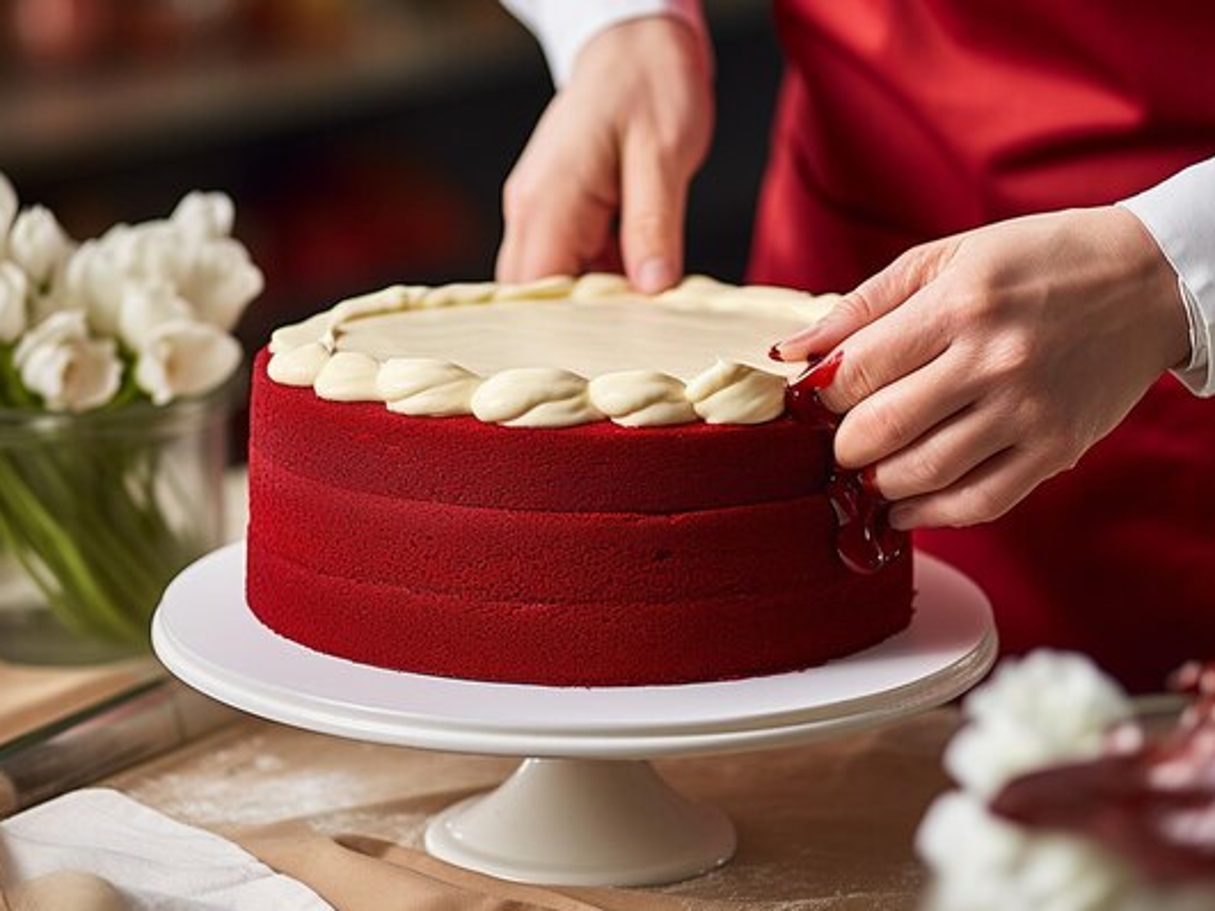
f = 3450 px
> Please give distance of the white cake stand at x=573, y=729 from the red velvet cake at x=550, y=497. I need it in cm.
That's roughly 8.9 cm.
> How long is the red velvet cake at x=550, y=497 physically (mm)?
It comes to about 233 mm.
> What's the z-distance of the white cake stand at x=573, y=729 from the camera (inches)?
The camera is 45.5 in from the white cake stand at x=573, y=729.
